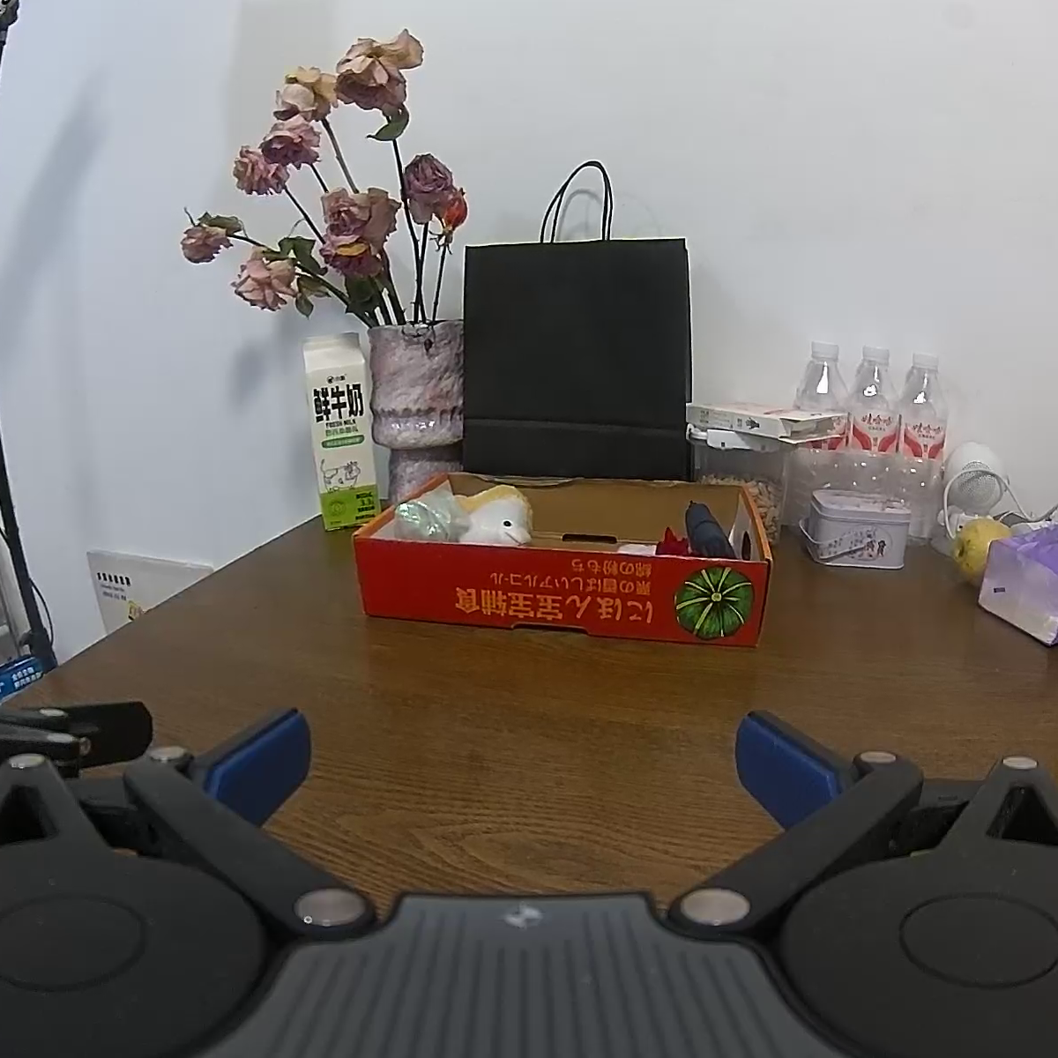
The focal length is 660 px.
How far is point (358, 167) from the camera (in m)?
0.776
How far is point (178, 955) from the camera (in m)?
0.044
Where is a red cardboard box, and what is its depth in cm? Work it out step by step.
Position in the image: (579, 578)
Opposite edges: (353, 541), (769, 567)
Apparent size = √((769 − 353)² + (567 − 541)²) = 417 px
True size ≈ 32.4 cm
Depth = focal length × true size ÷ apparent size = 660 × 32.4 ÷ 417 = 51.3 cm
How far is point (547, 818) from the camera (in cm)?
32.0
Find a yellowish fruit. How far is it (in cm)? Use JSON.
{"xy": [972, 542], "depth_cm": 54.6}
